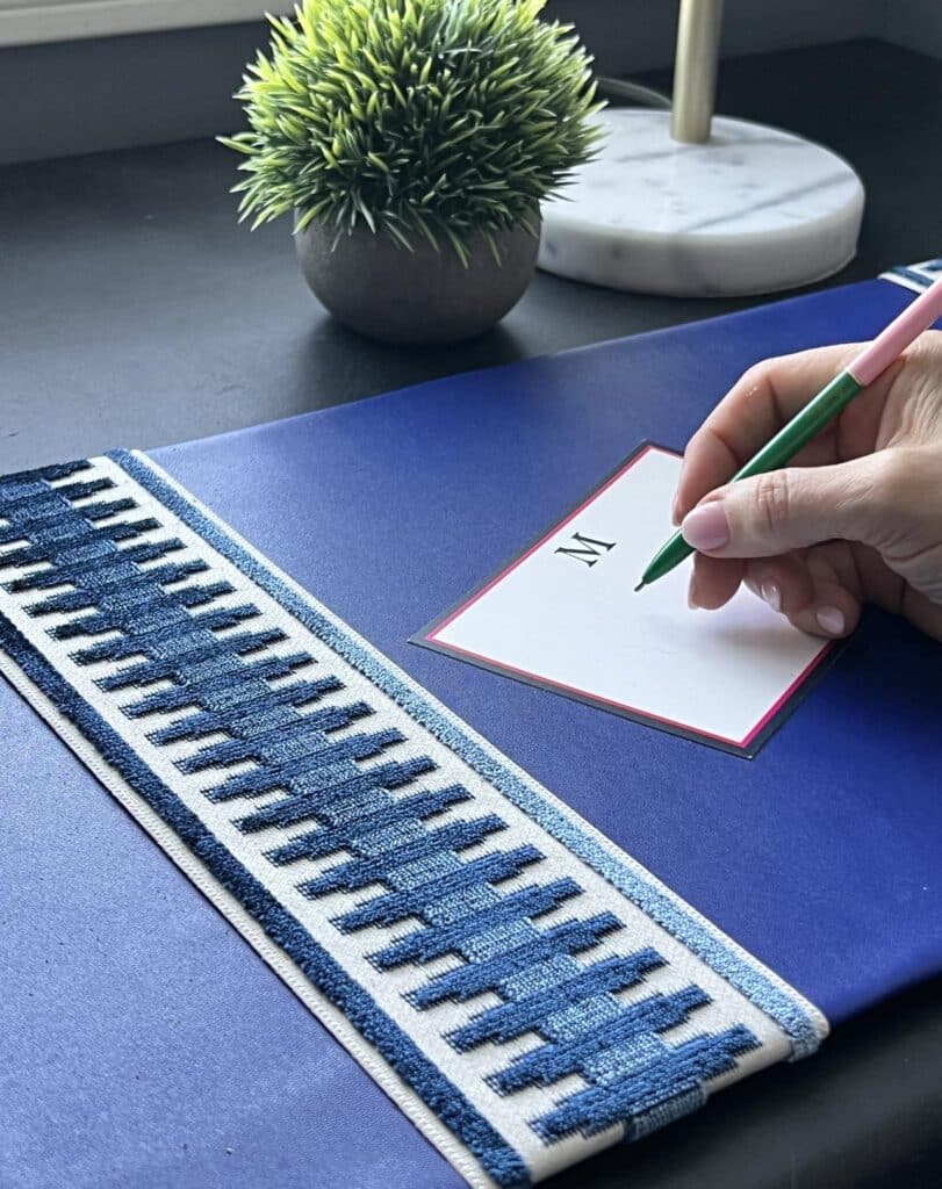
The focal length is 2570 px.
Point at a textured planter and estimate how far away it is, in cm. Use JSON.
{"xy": [416, 282], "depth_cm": 106.4}
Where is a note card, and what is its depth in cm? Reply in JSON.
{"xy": [631, 631], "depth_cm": 89.2}
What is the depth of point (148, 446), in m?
1.01
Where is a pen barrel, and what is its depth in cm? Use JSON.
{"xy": [803, 427], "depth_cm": 91.7}
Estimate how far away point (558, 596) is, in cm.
90.8
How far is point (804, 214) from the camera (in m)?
1.18
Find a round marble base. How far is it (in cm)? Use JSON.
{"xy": [703, 210], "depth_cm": 117.4}
